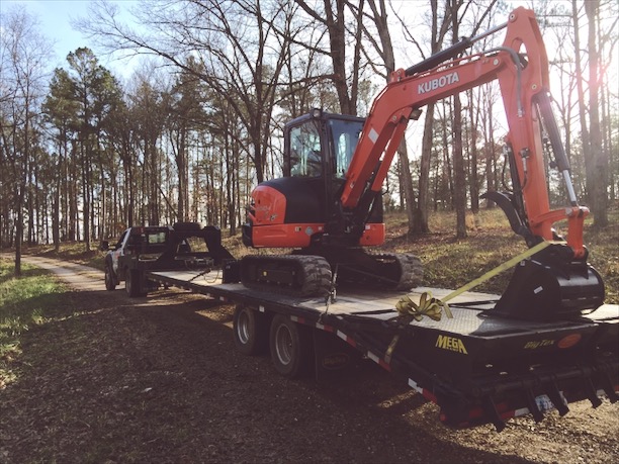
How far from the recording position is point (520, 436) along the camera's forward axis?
418 cm

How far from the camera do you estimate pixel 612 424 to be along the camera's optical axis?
4379mm

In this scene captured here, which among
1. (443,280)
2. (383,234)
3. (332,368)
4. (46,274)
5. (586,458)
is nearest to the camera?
(586,458)

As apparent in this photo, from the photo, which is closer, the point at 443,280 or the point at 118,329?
the point at 118,329

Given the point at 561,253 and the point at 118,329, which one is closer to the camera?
the point at 561,253

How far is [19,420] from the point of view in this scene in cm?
493

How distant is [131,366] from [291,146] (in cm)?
425

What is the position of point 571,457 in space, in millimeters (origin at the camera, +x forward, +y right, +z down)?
(3785, 2119, 1821)

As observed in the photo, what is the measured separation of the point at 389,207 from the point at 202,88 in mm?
33561

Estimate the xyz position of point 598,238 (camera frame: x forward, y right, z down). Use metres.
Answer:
(13.34, 8.22, 0.17)

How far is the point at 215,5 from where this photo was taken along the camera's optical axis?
18.2 m

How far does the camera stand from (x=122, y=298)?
13.0m

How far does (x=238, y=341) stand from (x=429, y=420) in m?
3.44

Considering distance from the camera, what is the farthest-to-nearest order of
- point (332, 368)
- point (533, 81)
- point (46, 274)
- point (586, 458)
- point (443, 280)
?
point (46, 274)
point (443, 280)
point (332, 368)
point (533, 81)
point (586, 458)

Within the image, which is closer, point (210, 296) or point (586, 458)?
point (586, 458)

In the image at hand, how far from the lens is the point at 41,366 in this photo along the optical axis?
6.74 m

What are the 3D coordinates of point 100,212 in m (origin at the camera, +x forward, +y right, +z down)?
(57.03, -25.40, -2.34)

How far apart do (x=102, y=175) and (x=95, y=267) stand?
20984mm

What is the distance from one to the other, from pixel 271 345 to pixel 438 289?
104 inches

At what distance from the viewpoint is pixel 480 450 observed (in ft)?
13.0

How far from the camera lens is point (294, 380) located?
18.7ft

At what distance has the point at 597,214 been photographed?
584 inches

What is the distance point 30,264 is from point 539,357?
3185 cm
